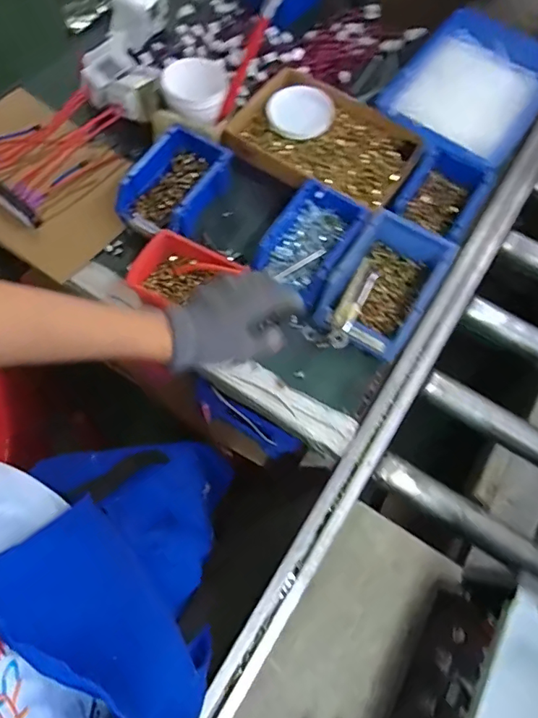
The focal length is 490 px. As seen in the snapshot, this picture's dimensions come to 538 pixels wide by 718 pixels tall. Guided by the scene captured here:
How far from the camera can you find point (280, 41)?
0.890 m

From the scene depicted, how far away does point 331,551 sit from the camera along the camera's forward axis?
0.610m

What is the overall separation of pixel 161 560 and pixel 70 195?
1.815 feet

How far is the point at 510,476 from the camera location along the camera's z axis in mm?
876

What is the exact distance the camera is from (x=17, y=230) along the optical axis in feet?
2.326

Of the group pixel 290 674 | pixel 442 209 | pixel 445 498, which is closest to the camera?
pixel 290 674

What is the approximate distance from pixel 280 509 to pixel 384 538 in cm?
54.6

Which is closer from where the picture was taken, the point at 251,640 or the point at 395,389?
the point at 251,640

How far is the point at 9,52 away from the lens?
1307 mm

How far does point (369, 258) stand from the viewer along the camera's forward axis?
0.708 meters

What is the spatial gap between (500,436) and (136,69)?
2.575 feet

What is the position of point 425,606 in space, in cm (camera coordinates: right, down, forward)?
(18.7, 29.4, 58.0)

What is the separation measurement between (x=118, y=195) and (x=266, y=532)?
2.535ft

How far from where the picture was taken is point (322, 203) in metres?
0.710

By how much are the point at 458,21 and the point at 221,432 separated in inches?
33.72

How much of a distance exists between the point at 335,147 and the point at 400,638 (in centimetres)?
69.3

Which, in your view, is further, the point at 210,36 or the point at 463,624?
the point at 210,36

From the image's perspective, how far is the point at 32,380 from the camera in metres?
0.970

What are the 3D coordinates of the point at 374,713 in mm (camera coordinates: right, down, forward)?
(119, 398, 548)

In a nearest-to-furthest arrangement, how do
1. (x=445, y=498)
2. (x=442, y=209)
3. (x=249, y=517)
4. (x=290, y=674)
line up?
(x=290, y=674) < (x=445, y=498) < (x=442, y=209) < (x=249, y=517)

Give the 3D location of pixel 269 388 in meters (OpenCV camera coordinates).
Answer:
(0.000, 0.039, 0.647)

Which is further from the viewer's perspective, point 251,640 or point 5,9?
point 5,9

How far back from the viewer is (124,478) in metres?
0.511
